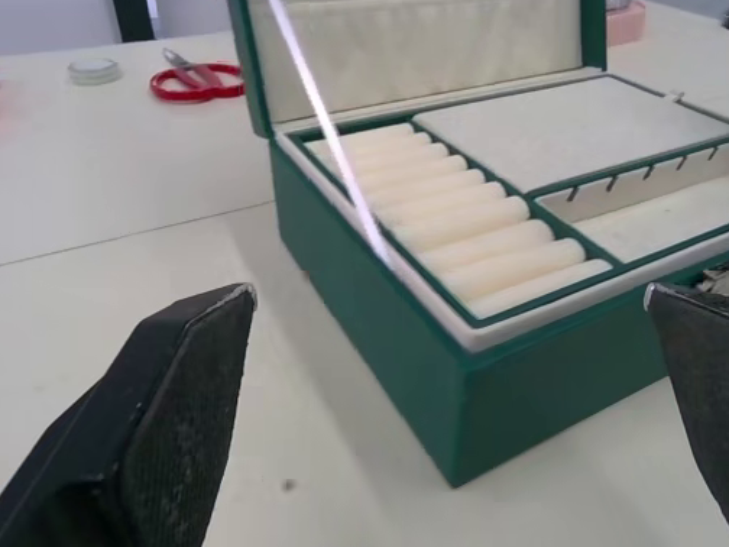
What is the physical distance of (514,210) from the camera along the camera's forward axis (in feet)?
0.701

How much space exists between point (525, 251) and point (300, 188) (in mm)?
102

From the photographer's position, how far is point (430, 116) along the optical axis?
28.5 centimetres

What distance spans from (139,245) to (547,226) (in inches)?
8.24

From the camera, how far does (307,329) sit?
0.824 ft

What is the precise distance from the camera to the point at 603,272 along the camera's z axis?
176 millimetres

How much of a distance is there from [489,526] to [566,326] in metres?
0.066

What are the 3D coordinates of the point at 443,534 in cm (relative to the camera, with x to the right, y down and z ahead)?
(2.4, 7.9, 17.4)

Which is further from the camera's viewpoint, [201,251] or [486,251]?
[201,251]

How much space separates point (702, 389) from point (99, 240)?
29.7 cm

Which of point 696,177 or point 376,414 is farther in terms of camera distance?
point 696,177

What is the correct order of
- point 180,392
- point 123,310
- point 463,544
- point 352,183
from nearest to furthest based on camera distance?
point 180,392 < point 463,544 < point 352,183 < point 123,310

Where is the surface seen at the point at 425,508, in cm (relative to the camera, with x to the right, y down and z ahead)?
(2.0, 7.4, 18.1)

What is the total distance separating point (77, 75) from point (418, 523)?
1.601 feet

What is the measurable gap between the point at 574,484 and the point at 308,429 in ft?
0.304

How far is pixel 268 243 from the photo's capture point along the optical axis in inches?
12.01

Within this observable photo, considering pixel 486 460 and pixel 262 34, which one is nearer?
pixel 486 460

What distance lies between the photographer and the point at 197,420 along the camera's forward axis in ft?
0.252

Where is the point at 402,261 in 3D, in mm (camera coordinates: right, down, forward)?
(13, -4, 184)

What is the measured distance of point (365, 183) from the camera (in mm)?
232

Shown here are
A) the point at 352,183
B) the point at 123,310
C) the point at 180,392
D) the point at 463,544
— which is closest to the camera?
the point at 180,392

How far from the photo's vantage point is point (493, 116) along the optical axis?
0.285 m

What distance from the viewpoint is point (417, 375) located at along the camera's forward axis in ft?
0.603
